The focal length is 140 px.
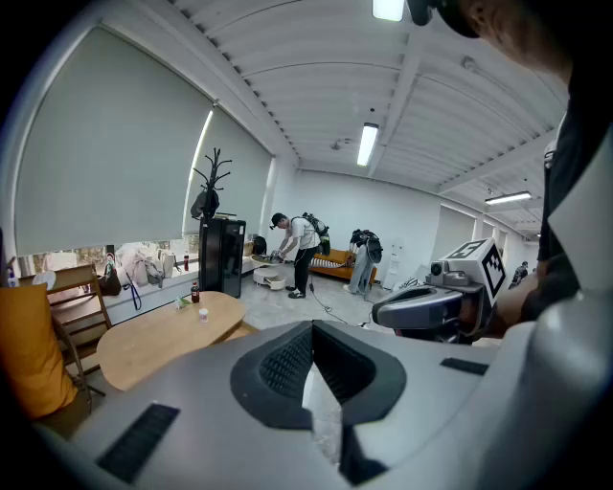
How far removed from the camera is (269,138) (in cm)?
233.6

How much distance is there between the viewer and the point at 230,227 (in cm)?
149.0

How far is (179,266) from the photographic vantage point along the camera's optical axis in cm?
146.0

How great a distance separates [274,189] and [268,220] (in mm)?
706

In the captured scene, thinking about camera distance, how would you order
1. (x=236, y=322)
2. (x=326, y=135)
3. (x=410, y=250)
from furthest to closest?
(x=410, y=250), (x=326, y=135), (x=236, y=322)

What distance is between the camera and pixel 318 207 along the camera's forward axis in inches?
143.57

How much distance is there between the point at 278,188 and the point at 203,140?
1885 millimetres

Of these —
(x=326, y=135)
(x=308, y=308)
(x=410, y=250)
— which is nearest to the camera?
(x=308, y=308)

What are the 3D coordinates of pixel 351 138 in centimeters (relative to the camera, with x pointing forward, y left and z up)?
(222.6, -81.0, 198.1)

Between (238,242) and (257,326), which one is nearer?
(257,326)

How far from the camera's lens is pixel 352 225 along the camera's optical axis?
11.401ft

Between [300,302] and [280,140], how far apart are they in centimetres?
301.6

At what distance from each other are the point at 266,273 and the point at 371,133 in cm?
267.8

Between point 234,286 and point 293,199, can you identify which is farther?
point 293,199

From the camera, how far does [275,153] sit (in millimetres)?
2853

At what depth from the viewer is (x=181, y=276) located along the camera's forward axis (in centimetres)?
131.2

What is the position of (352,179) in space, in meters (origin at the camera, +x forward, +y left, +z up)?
(3.431, -1.161, 1.719)

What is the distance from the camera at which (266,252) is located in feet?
10.212

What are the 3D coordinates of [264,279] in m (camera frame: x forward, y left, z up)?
(2.355, 0.726, -0.575)

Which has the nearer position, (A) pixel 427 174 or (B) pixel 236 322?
(B) pixel 236 322

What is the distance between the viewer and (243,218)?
2511 millimetres

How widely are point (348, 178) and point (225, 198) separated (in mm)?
2920

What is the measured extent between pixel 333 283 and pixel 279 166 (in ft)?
9.339
